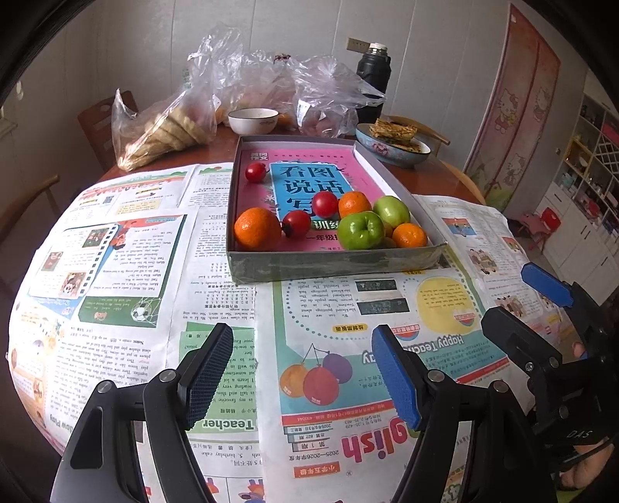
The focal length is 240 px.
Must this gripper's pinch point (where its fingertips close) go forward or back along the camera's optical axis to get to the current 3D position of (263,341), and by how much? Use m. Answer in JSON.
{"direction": "forward", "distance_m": 0.047}

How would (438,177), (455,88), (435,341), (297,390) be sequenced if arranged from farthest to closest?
(455,88) > (438,177) > (435,341) > (297,390)

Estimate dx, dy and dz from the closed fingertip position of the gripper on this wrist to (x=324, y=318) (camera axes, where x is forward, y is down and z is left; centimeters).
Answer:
(6.8, 1.1, -1.6)

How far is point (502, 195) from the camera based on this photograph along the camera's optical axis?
1.568m

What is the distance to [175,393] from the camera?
6.4 centimetres

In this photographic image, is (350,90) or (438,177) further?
(438,177)

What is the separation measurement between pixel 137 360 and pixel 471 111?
73.35 inches

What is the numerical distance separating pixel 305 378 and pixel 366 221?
138 mm

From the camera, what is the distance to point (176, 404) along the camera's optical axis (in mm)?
60

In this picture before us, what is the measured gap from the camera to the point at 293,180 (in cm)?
33.0

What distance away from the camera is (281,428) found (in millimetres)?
133

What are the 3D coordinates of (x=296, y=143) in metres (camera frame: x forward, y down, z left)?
(0.406, -0.226, 0.015)

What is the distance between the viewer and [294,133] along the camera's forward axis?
1.700 feet

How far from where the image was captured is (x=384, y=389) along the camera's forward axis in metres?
0.158

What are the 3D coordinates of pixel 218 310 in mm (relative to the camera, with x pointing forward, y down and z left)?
(190, 39, 73)

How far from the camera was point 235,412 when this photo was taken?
0.447 ft

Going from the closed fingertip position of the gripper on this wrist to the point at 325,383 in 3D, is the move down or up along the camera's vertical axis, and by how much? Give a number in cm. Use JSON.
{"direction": "down", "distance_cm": 5.2}

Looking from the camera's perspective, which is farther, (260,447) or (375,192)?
(375,192)

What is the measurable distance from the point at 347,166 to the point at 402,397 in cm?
38.7

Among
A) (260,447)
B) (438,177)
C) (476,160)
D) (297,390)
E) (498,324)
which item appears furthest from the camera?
(476,160)

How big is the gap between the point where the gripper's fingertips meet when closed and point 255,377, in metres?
0.064

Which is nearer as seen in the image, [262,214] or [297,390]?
[297,390]

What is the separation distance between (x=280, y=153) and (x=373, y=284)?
296 millimetres

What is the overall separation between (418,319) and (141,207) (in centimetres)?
37.5

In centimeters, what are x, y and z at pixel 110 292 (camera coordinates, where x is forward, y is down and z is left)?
(18.1, 2.8, 19.5)

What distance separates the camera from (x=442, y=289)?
23.5 cm

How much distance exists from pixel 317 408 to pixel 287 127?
583mm
